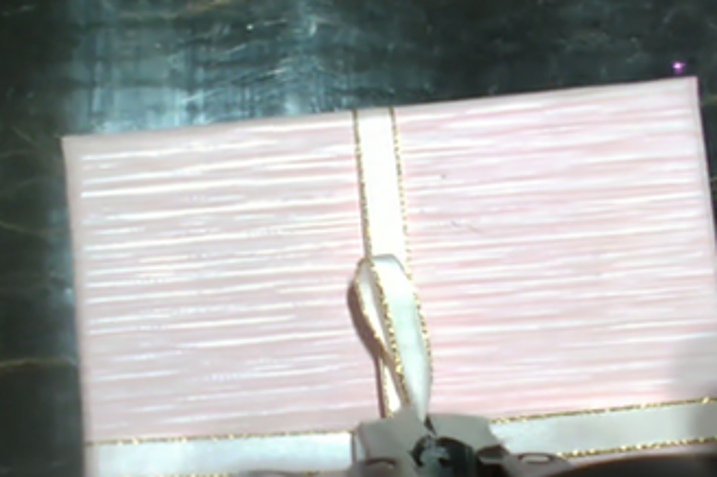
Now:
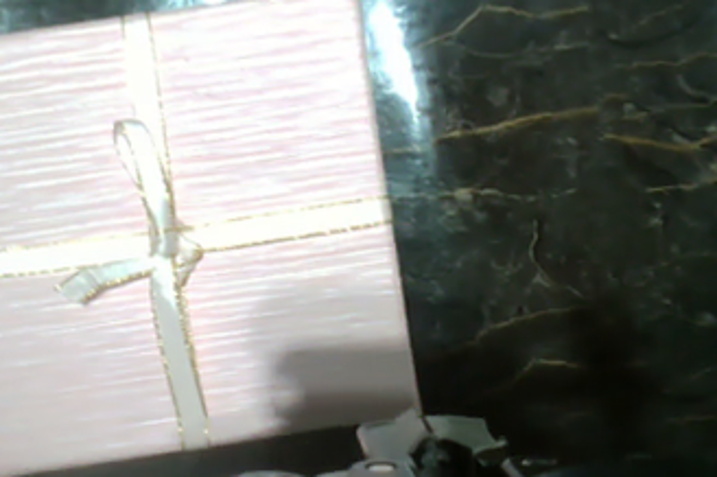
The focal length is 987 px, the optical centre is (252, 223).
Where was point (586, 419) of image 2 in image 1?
out of view
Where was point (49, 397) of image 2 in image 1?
out of view
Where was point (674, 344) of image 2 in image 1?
out of view
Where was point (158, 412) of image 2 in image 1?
out of view
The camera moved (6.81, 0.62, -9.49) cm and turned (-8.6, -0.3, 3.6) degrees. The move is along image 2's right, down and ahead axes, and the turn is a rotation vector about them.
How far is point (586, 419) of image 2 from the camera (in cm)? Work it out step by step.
Same point in image 1: out of view, so can't triangulate
Depth: about 41.1 cm
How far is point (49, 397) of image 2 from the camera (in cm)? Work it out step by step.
Same point in image 1: out of view, so can't triangulate
Depth: about 40.8 cm
